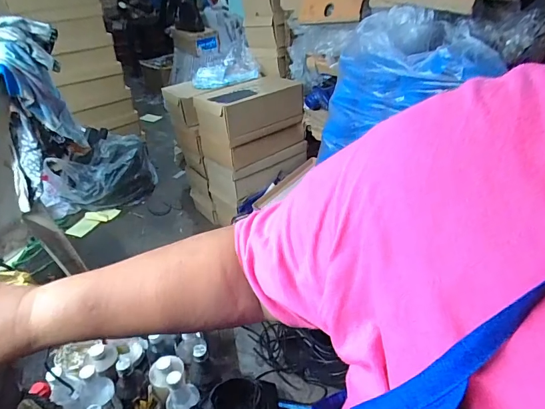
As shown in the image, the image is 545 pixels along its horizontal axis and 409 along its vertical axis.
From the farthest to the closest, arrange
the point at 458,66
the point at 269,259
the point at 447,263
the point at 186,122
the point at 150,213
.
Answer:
the point at 150,213 > the point at 186,122 > the point at 458,66 > the point at 269,259 > the point at 447,263

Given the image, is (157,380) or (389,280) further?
(157,380)

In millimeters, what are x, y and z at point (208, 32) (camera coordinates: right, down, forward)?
(-373, -1010, 2235)

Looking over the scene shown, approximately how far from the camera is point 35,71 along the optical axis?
0.74m

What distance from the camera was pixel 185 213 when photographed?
1.55m

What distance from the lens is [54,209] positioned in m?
1.55

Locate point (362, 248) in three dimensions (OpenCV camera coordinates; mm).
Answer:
(54, 27, 230)

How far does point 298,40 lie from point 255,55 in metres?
0.18

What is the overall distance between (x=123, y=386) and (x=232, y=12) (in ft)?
6.73

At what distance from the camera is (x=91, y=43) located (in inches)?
62.36

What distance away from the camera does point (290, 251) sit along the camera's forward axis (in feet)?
0.95

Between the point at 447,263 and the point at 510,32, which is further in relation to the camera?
the point at 510,32

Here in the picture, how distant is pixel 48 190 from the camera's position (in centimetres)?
152.0

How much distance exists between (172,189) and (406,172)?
1.60 m

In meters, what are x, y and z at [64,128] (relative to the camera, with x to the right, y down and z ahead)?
(-0.466, -0.169, 0.853)

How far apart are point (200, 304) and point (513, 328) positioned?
0.801 ft

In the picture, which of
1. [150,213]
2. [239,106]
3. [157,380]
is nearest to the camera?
[157,380]

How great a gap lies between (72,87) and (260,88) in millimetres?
927

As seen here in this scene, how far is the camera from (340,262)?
240 mm

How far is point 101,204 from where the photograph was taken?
152.0 centimetres

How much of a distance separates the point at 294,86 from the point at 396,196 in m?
1.13

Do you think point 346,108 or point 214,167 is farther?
point 214,167

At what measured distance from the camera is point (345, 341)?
23.9 centimetres
